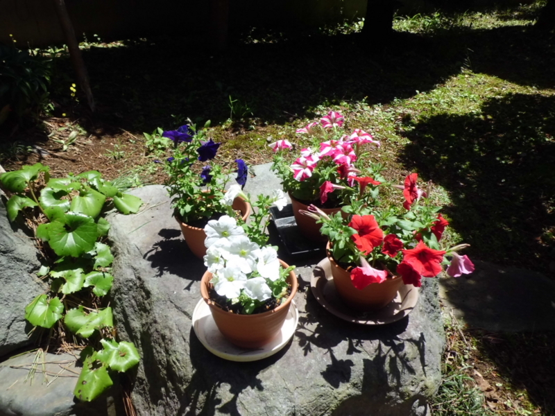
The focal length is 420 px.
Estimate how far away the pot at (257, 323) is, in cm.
72.5
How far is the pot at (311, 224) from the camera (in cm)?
99.6
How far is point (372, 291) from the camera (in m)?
0.75
